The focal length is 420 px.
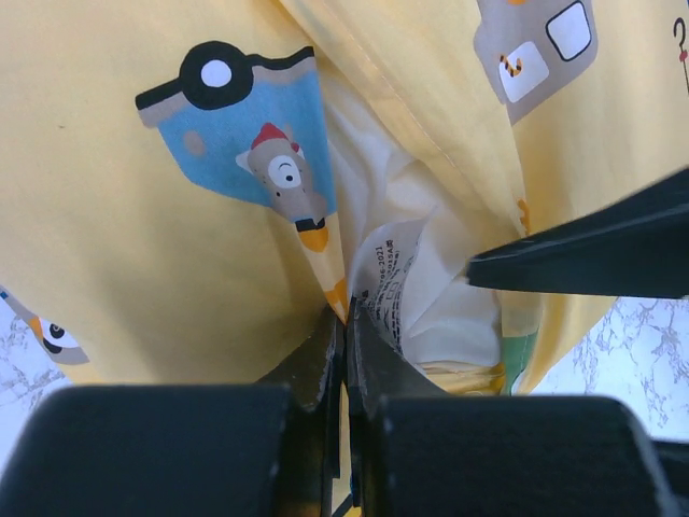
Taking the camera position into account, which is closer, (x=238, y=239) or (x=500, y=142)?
(x=238, y=239)

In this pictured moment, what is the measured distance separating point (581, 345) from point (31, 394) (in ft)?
1.064

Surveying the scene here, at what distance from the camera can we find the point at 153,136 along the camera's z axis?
0.359 ft

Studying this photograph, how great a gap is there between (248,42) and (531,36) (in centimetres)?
10.5

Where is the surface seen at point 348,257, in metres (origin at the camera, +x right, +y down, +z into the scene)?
(-0.001, -0.001, 0.132)

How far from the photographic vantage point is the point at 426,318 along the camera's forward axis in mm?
148

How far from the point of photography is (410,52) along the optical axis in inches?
4.96

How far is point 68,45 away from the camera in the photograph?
104mm

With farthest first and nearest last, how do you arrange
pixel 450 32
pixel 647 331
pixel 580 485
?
pixel 647 331, pixel 450 32, pixel 580 485

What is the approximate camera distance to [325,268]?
12.1 cm

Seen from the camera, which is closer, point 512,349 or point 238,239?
point 238,239

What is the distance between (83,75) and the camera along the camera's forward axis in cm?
10.5

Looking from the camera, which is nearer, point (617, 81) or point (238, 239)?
point (238, 239)

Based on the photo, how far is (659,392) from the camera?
322 millimetres

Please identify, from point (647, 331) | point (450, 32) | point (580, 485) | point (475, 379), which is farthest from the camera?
point (647, 331)

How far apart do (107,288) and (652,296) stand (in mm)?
162

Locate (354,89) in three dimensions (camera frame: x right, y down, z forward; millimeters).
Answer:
(1, -52, 128)

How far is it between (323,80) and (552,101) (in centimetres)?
9.5

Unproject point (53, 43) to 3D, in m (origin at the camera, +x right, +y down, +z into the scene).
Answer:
(-0.074, -0.054, 0.104)

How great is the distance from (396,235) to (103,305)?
0.087 meters

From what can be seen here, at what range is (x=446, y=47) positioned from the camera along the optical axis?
0.431ft

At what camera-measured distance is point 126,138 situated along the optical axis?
0.108m

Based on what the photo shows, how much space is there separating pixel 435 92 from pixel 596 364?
0.857 feet
